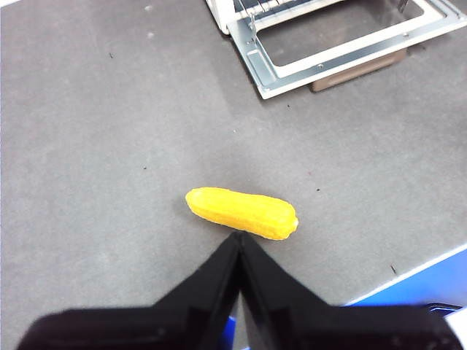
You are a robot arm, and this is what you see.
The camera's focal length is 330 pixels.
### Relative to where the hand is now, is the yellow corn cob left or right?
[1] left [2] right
2

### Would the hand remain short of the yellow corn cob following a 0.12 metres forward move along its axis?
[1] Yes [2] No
1

